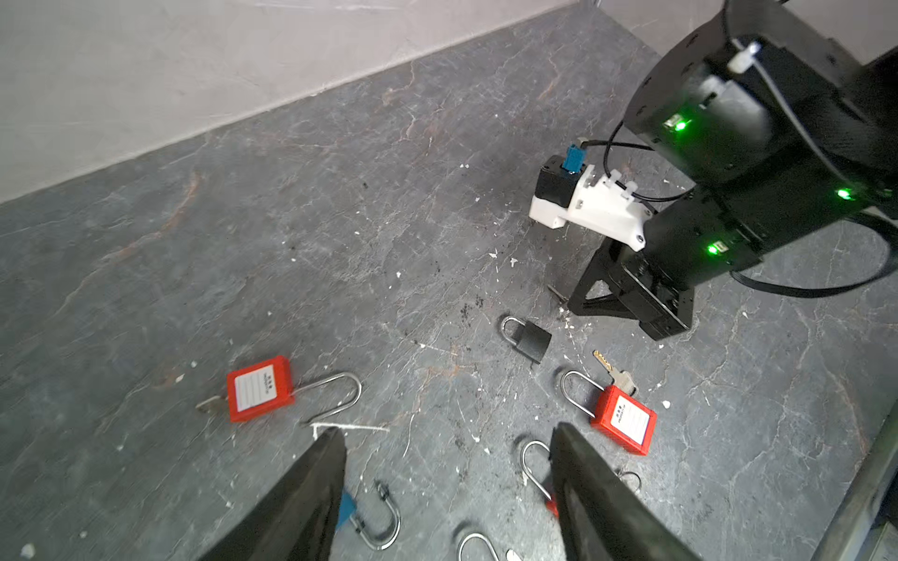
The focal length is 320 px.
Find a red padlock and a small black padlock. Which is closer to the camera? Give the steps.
Red padlock: pixel (625, 419), depth ≈ 28.7 cm
Small black padlock: pixel (534, 340), depth ≈ 32.0 cm
Comparison: 28.7 < 32.0
Closer: red padlock
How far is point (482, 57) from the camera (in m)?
0.52
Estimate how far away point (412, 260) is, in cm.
35.6
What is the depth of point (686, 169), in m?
0.18
